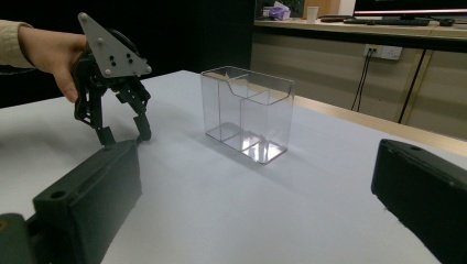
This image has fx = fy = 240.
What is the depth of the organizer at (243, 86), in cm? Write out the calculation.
Actual size ≈ 12.8 cm
Edge pixels: (204, 109), (290, 120)
Size in pixels = √((290 − 204)² + (120 − 109)²) = 87 px
Distance from the camera = focal length × actual size / size in pixels = 240 × 12.8 / 87 = 35.3 cm
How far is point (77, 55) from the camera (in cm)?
30.5
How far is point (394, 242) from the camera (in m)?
0.208
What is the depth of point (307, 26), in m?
1.433
